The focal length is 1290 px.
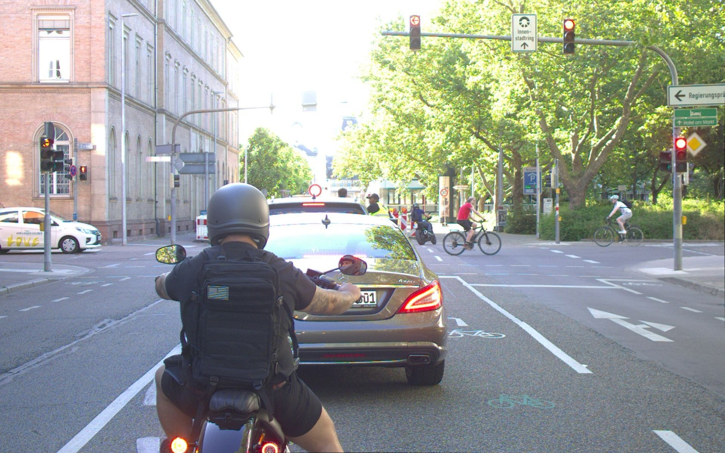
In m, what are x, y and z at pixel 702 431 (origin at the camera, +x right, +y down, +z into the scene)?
(2.37, 1.44, 8.95)

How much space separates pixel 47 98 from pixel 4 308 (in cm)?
2986

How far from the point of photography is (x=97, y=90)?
158 feet

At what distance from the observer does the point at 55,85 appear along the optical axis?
48252mm

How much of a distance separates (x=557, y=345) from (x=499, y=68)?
4597 cm

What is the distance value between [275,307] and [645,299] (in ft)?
59.2

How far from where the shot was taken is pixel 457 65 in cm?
6988

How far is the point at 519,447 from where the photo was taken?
8152 millimetres

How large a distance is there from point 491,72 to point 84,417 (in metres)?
51.8

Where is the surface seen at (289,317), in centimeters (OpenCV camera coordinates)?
(-27, 37, 498)

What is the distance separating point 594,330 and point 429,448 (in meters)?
8.24

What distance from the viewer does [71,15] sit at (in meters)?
48.4

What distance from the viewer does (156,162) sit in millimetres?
57559

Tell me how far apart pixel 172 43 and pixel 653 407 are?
52901mm

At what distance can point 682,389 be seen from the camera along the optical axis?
10922 millimetres

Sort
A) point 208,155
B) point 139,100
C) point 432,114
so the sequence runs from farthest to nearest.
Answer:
point 432,114
point 208,155
point 139,100

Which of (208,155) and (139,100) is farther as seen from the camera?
(208,155)

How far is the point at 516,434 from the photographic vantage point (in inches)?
341

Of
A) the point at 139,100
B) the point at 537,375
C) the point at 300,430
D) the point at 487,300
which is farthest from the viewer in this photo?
the point at 139,100

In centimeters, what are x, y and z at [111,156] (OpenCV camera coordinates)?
(-927, -242, 4831)

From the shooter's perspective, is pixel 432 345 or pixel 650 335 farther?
pixel 650 335

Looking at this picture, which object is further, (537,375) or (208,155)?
(208,155)

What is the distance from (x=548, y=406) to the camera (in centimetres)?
999
